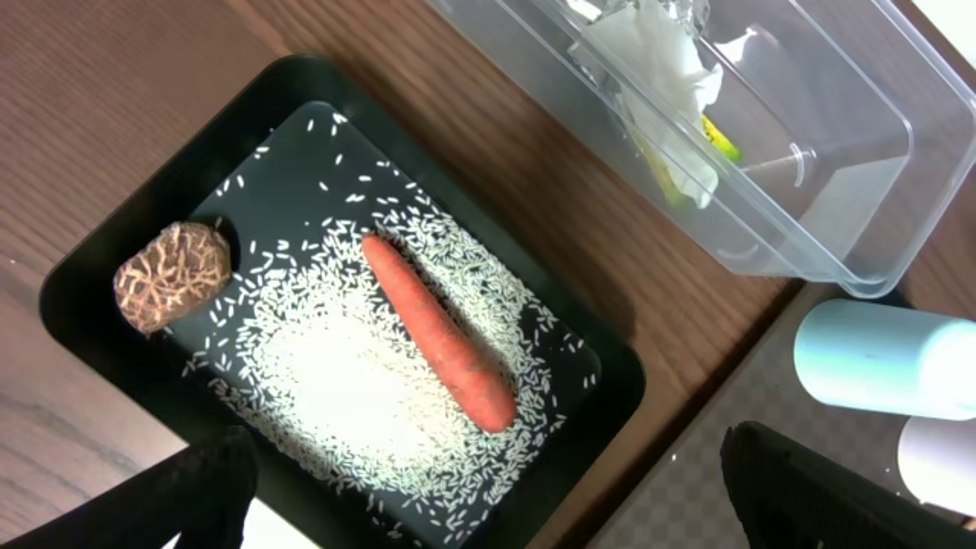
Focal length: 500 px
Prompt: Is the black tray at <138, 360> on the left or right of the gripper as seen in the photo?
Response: Left.

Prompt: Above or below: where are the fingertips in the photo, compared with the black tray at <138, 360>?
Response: Below.

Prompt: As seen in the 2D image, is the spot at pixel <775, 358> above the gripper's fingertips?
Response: Yes.

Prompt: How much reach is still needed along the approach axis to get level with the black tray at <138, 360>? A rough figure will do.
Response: 6 in.

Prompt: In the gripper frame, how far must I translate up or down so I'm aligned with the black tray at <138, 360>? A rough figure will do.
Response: Down by 3 in.

